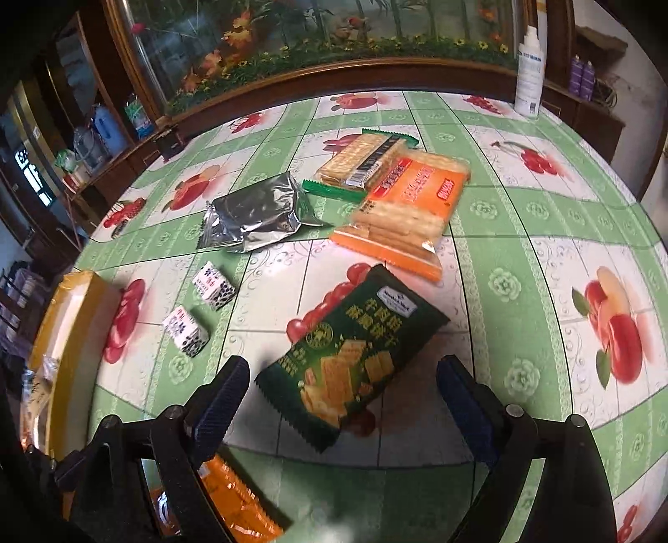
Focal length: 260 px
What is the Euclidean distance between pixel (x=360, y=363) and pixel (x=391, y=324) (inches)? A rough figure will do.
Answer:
1 inch
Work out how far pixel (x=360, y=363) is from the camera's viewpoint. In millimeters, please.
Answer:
114 millimeters or so.
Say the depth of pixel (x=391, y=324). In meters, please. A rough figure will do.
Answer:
Around 0.12 meters.
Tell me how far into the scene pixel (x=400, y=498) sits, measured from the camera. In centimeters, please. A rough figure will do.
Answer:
Roughly 8 centimeters from the viewpoint.
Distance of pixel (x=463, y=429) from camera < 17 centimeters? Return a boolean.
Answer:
True
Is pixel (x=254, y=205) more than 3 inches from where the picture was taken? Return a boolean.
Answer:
True
